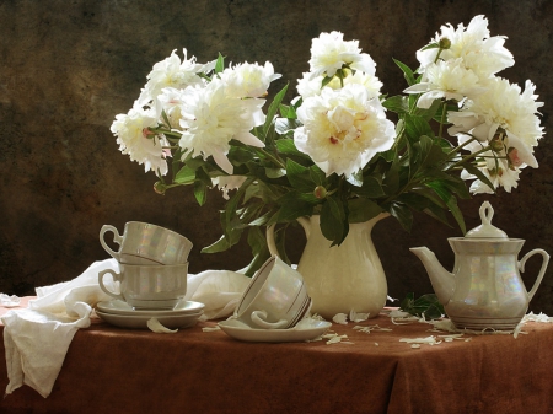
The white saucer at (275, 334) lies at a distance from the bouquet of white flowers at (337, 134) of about 0.9 ft.
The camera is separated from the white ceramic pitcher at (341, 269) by 5.7 ft.
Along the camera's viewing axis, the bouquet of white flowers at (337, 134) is 5.1 ft out.
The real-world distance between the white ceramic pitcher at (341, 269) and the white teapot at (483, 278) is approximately 0.7 ft.
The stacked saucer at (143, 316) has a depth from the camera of 5.2 ft.
